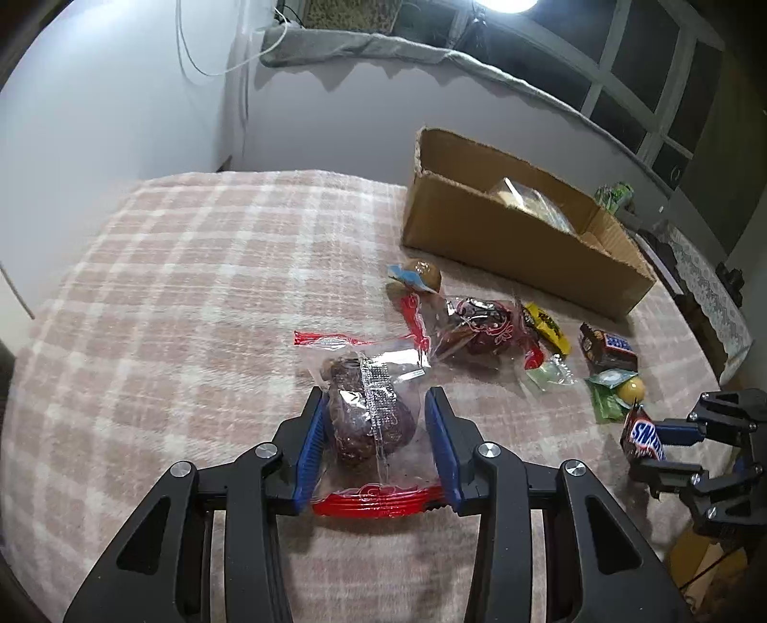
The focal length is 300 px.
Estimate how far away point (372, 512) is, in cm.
9.1
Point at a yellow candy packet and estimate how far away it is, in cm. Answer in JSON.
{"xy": [544, 323], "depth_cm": 19.0}
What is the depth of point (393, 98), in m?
0.536
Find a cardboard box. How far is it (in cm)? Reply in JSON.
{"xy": [595, 269], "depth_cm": 19.3}
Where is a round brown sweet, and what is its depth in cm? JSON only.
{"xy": [430, 273], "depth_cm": 16.9}
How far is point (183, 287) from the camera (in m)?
0.159
